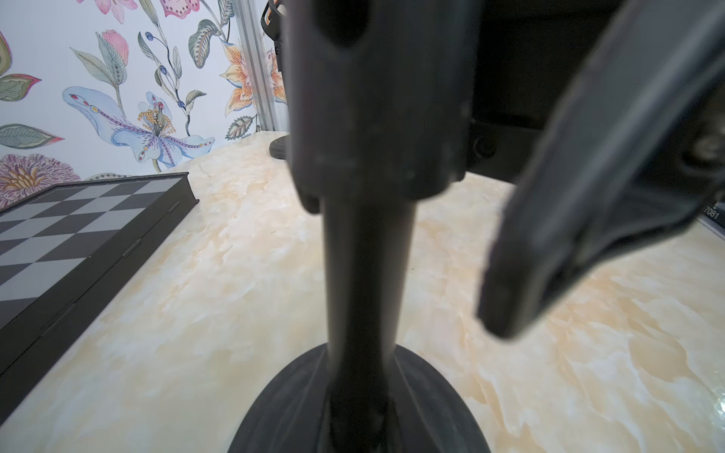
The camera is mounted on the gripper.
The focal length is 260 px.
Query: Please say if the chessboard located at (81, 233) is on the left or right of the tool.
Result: Left.
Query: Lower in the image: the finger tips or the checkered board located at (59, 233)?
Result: The finger tips.
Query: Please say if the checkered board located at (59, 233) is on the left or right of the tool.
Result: Left.
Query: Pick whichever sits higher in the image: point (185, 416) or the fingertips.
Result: The fingertips.
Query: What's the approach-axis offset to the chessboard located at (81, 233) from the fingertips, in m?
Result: 0.122 m.
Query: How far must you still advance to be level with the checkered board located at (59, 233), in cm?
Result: 12.3 cm.
